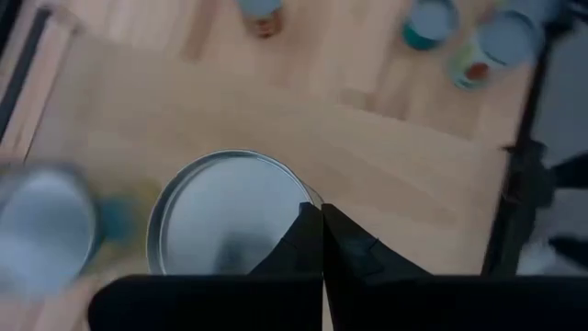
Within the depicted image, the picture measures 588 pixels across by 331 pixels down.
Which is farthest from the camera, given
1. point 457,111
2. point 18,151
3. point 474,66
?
point 457,111

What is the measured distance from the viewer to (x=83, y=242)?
156 millimetres

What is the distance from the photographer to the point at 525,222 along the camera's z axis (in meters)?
0.347

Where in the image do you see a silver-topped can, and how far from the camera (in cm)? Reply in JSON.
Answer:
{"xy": [225, 216], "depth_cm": 10.6}

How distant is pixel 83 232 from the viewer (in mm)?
157

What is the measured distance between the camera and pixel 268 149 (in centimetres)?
25.7

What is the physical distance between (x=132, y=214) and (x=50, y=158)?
89 millimetres

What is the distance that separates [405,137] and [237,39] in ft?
0.932

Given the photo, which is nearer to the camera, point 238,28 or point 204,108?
point 204,108

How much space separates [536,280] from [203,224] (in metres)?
0.094

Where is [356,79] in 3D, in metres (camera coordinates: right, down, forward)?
(0.085, -0.123, 0.411)

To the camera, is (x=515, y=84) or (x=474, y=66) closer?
(x=474, y=66)

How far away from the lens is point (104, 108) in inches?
10.27

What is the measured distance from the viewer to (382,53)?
1.357 ft

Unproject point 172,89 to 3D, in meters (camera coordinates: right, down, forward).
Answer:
(-0.109, -0.070, 0.262)

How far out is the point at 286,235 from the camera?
0.077 meters

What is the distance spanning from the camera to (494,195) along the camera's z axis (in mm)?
252

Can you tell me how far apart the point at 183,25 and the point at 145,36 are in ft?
0.183
